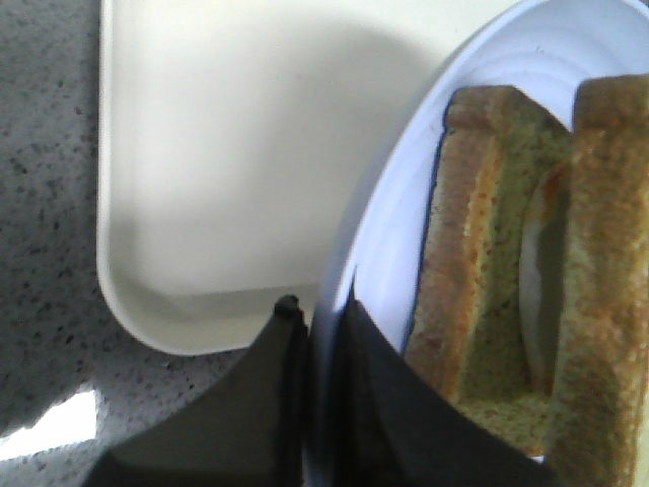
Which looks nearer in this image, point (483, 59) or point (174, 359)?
point (483, 59)

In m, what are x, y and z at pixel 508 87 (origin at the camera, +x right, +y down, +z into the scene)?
(0.054, -0.040, 0.149)

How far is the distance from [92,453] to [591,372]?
15.6 cm

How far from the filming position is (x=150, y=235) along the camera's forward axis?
18.8cm

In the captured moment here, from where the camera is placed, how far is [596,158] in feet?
0.432

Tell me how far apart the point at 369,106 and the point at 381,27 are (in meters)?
0.049

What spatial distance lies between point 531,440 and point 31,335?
16.5 cm

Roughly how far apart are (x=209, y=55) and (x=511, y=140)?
0.131 metres

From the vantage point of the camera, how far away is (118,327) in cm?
17.8

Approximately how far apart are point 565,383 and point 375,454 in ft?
0.283

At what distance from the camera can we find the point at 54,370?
0.164 meters

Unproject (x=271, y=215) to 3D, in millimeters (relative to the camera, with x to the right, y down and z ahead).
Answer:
(-24, -2, 222)

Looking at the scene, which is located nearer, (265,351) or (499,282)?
(265,351)

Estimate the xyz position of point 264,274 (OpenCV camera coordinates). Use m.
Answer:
(-0.026, 0.023, 0.215)

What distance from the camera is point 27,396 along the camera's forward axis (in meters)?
0.159

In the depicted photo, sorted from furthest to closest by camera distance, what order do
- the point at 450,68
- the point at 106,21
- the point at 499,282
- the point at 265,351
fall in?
1. the point at 106,21
2. the point at 499,282
3. the point at 450,68
4. the point at 265,351

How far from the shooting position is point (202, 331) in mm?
185

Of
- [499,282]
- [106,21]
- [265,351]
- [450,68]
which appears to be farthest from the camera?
[106,21]

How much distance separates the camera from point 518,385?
16.5 cm

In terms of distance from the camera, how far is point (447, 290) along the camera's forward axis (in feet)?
0.494

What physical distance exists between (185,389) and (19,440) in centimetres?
5.4

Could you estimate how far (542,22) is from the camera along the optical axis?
0.543 feet

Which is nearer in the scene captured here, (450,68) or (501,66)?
(450,68)
